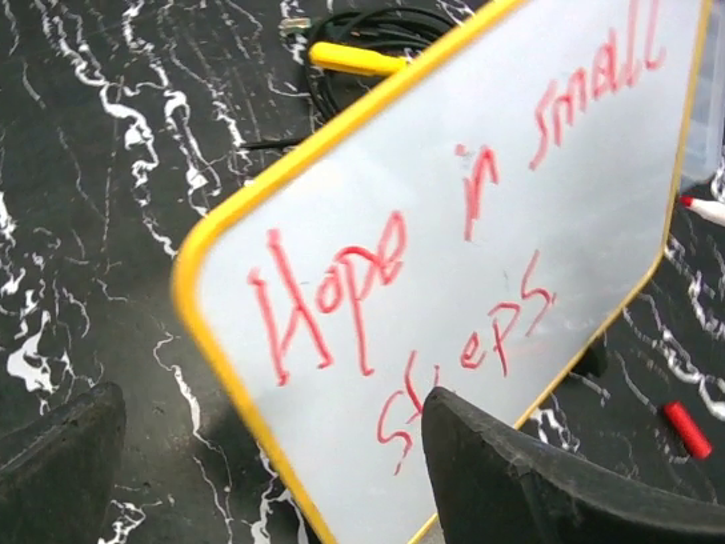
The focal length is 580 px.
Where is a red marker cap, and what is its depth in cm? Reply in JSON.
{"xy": [696, 443], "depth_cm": 42.4}
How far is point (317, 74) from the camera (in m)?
0.49
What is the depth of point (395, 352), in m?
0.26
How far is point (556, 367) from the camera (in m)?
0.40
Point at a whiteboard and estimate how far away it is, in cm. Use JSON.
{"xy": [433, 252], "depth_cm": 24.8}
